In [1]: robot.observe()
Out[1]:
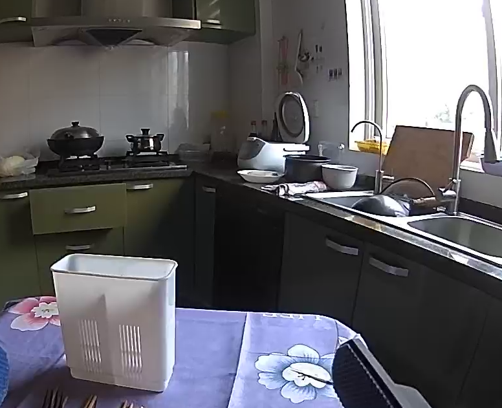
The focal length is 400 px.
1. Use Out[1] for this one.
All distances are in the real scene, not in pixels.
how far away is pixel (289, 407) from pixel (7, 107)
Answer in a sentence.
I get 2.36 m.
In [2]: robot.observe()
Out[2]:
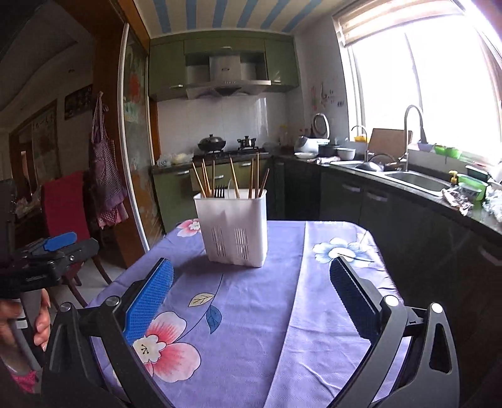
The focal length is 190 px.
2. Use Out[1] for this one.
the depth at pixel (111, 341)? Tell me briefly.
Somewhere near 0.43 m.
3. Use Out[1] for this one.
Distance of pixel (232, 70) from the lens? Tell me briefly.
Looks like 2.64 m.
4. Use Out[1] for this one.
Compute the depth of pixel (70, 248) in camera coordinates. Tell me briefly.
Roughly 1.87 m.
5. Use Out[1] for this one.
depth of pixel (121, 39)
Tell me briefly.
About 2.11 m.
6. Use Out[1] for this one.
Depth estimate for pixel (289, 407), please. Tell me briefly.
About 0.43 m from the camera.
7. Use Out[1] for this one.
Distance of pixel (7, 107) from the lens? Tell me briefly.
Looks like 2.04 m.
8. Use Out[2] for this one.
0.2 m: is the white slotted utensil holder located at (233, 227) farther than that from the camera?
Yes.
